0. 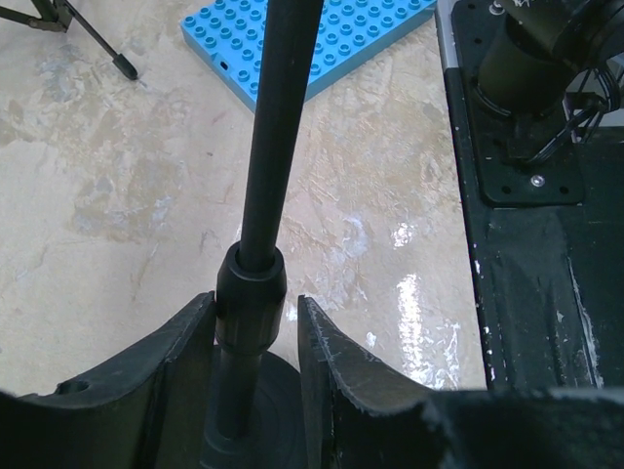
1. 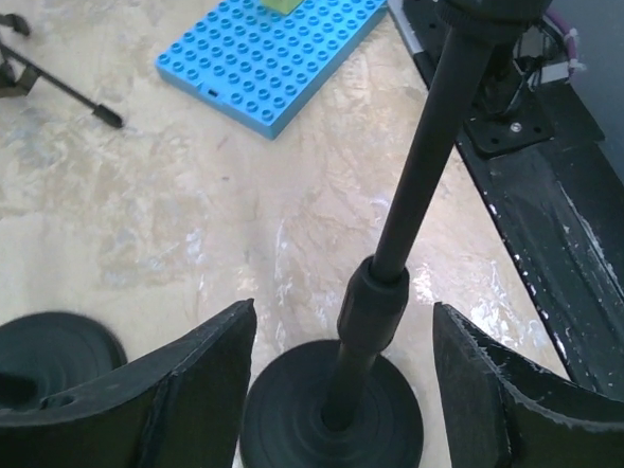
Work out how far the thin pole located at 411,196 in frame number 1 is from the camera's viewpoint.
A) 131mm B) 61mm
A
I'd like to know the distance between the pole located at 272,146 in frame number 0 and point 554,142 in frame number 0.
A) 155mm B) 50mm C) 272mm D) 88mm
C
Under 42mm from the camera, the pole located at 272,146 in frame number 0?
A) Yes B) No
B
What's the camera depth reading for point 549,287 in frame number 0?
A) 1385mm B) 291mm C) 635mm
B
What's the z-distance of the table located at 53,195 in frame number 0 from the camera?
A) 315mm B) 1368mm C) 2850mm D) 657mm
A
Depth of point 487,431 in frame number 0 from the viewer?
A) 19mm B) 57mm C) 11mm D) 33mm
D
